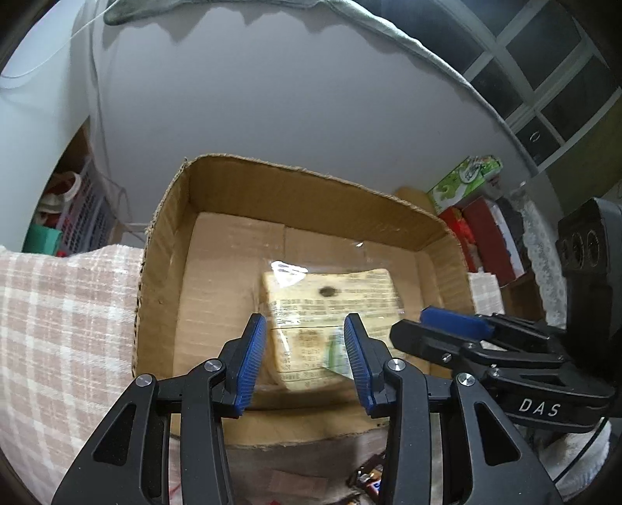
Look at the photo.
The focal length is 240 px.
> From the camera, how far is the green carton seen at (462, 179)? Measure in mm. Use a full sentence.
The camera is separated from the green carton seen at (462, 179) by 673 mm.
> Find the distance between the open cardboard box seen at (295, 186) and the camera. Measure in mm. Use a full sentence.
The distance between the lens and the open cardboard box seen at (295, 186) is 178 mm.
> How far is the point at (189, 175) from me, looking through this camera? Measure in mm. Use a full sentence.
The distance between the lens and the point at (189, 175) is 143 mm.
> If I'm looking through this camera, how far away is the point at (488, 298)? Measure in mm. Use a full sentence.
From the look of it, the point at (488, 298) is 315 mm from the camera.
